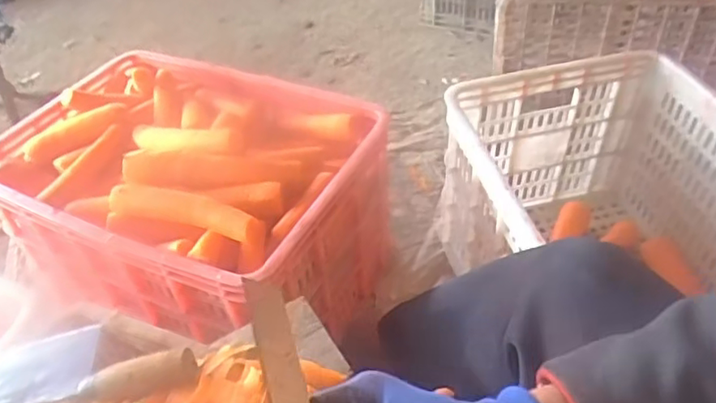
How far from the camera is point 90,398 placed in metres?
0.52

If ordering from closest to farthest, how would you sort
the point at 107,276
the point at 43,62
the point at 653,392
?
the point at 653,392 < the point at 107,276 < the point at 43,62

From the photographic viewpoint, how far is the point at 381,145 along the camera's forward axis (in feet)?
2.62

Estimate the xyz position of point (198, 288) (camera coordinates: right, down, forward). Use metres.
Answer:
(-0.180, 0.097, 0.668)

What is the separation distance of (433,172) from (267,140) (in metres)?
0.42

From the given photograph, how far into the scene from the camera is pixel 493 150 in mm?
952

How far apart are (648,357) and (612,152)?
764 mm

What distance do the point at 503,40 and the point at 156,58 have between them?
58.8 cm

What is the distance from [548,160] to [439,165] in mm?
252

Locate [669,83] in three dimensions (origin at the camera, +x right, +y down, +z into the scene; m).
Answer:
(0.454, -0.173, 0.861)

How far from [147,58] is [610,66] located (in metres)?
0.74

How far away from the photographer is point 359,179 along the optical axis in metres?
0.79

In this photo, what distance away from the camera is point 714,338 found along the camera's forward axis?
11.95 inches

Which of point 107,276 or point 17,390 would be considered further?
point 107,276

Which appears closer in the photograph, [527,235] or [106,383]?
[106,383]

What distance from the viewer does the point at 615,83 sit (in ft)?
2.93

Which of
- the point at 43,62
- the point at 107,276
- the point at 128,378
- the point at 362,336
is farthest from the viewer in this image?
the point at 43,62

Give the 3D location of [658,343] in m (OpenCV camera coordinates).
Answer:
(0.157, 0.074, 0.314)

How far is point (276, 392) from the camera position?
289 mm

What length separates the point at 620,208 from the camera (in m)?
1.03

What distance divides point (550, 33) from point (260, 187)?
57.3 centimetres

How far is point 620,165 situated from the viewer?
102.9 centimetres

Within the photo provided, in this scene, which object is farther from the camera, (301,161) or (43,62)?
(43,62)
